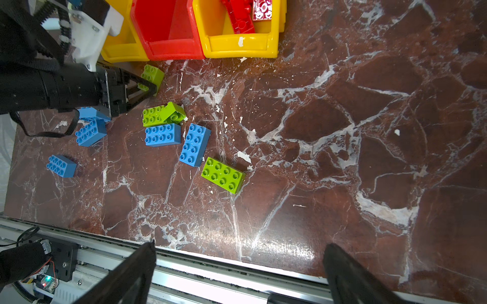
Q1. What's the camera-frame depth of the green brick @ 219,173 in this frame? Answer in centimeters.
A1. around 26.6 centimeters

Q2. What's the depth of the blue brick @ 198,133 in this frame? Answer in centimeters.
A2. around 28.2 centimeters

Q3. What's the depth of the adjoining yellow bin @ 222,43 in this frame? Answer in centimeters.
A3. around 26.2 centimeters

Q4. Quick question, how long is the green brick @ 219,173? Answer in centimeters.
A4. around 6.7 centimeters

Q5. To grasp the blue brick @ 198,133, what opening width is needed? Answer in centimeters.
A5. around 3.7 centimeters

